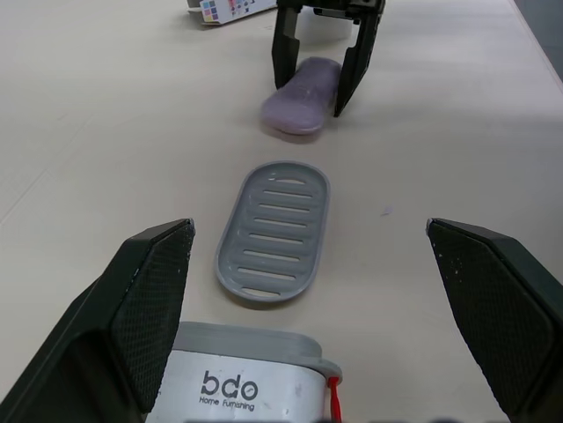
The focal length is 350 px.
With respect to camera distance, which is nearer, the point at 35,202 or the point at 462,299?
the point at 462,299

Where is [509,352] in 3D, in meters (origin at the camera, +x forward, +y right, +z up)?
(0.067, 0.045, -0.028)

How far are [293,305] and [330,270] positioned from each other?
0.03 metres

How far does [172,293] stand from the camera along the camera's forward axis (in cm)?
8.6

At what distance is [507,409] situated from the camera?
68 mm

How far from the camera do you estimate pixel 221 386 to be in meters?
0.11

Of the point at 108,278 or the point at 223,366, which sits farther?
the point at 223,366

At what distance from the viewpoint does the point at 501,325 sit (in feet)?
0.23

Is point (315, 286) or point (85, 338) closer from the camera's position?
point (85, 338)

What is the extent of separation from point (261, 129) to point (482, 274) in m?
0.22

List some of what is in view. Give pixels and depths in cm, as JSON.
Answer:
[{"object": "soap", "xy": [303, 98], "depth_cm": 26.4}, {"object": "tray", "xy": [274, 231], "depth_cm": 20.2}]

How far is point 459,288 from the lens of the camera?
0.09m

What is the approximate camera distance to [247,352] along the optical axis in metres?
0.12

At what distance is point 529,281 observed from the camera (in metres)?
0.06

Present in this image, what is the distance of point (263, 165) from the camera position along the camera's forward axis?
231 millimetres

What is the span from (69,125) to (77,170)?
0.227 ft

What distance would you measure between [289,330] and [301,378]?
52mm

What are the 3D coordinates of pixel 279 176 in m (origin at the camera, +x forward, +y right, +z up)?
(0.231, -0.002, 0.023)
